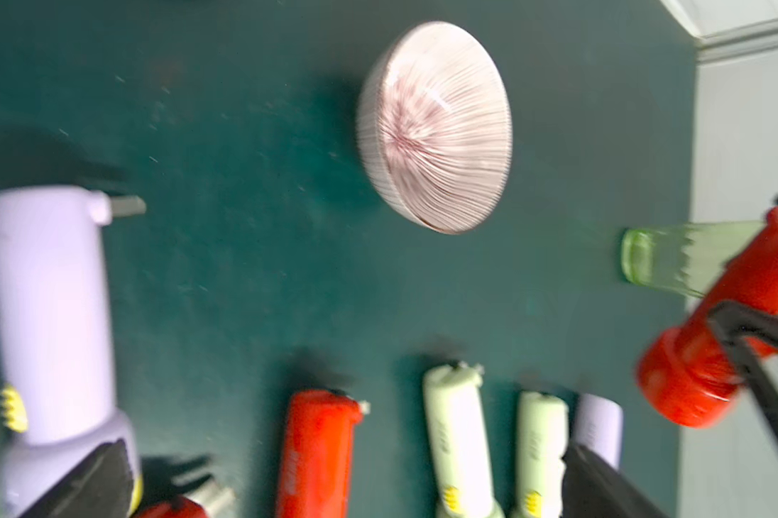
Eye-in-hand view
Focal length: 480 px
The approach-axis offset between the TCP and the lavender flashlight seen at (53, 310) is 0.08 m.
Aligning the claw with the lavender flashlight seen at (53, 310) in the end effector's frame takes 0.11 m to the left and 0.02 m down.
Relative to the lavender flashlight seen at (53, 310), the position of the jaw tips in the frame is lower.
